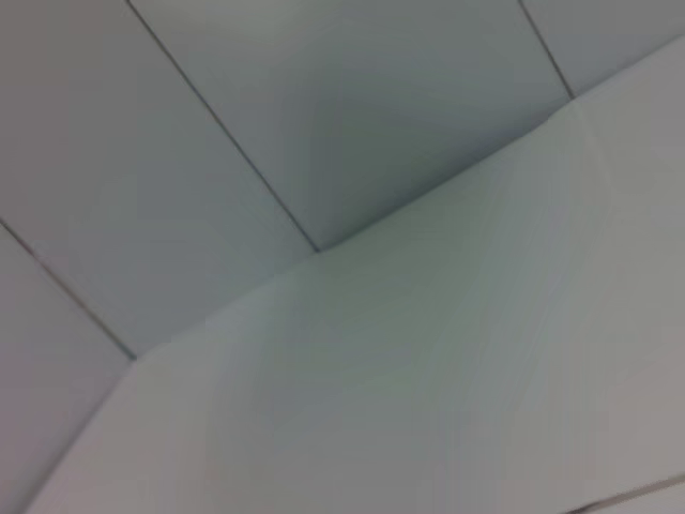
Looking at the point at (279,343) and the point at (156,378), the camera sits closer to the point at (279,343).
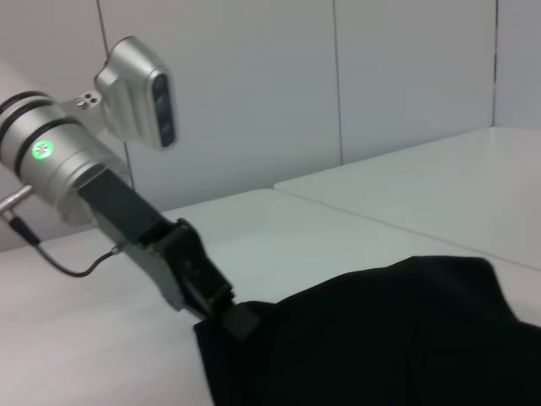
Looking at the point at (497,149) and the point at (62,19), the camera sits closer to the point at (62,19).
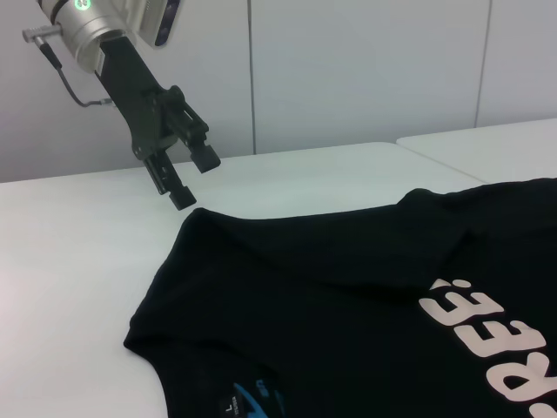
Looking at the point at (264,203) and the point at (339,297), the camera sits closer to the point at (339,297).
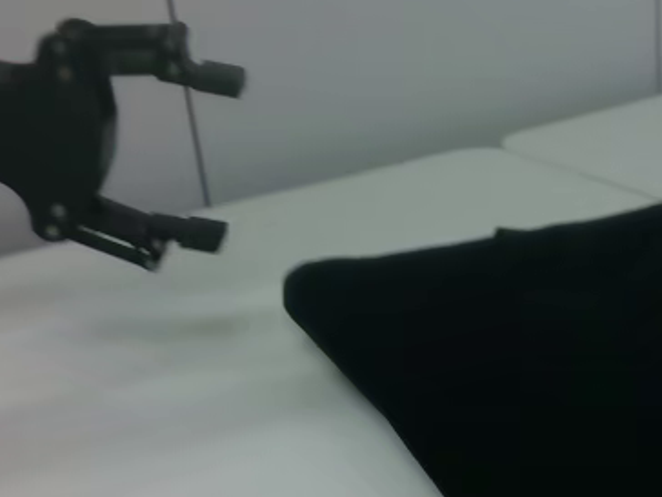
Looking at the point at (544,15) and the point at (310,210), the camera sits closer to the point at (310,210).
